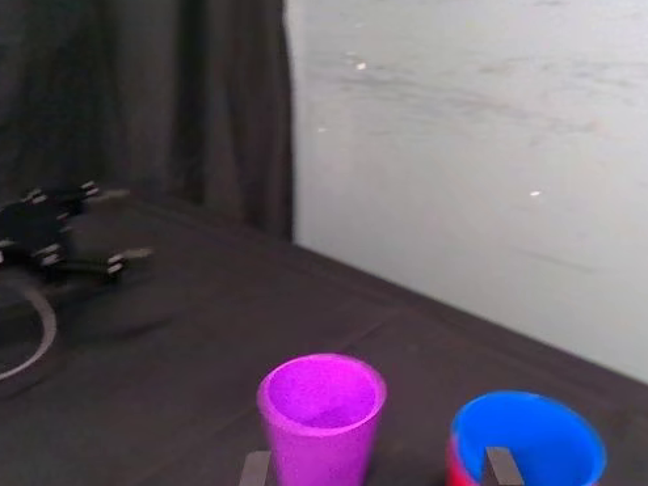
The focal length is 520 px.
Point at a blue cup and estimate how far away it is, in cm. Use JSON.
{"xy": [556, 449], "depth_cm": 25.4}
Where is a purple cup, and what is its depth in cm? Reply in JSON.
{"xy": [320, 401], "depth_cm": 31.1}
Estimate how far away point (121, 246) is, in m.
0.622
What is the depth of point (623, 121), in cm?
61.7
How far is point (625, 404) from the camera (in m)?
0.398
